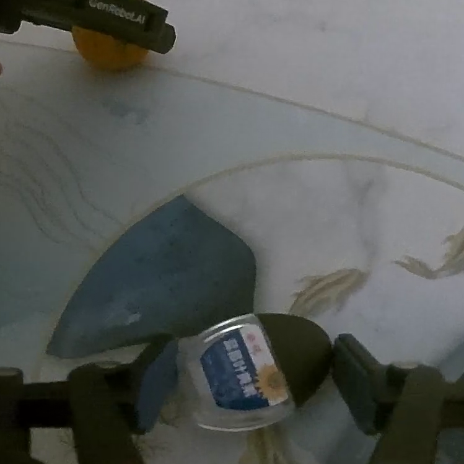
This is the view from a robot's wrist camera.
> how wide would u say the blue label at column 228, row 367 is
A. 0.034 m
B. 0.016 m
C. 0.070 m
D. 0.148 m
B. 0.016 m
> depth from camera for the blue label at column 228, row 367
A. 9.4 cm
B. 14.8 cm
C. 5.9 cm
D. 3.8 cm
B. 14.8 cm
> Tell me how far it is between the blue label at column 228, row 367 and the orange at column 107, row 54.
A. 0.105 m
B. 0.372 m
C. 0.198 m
C. 0.198 m
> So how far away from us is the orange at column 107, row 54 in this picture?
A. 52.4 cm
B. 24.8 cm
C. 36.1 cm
B. 24.8 cm
